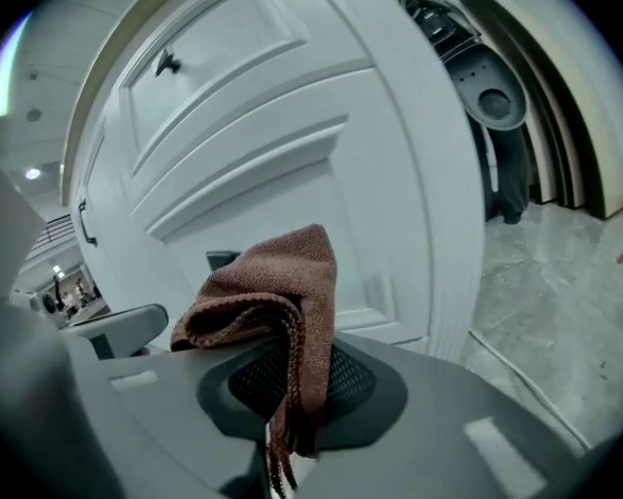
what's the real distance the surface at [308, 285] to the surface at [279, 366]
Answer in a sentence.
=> The distance from the surface at [308, 285] to the surface at [279, 366] is 0.051 metres.
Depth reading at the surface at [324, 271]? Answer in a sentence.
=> Seen from the camera, the surface at [324, 271] lies at a depth of 0.091 metres.
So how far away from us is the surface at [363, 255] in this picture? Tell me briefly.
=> The scene depth at the surface at [363, 255] is 0.109 metres.
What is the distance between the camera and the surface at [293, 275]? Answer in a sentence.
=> In camera coordinates, the surface at [293, 275] has a depth of 0.084 metres.
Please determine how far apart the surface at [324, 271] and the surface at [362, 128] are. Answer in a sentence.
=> distance from the surface at [324, 271] to the surface at [362, 128] is roughly 0.088 metres
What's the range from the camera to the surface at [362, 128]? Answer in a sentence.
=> The surface at [362, 128] has a depth from the camera of 0.081 metres.
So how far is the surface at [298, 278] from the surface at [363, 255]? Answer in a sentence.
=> The surface at [363, 255] lies at a distance from the surface at [298, 278] of about 0.051 metres.
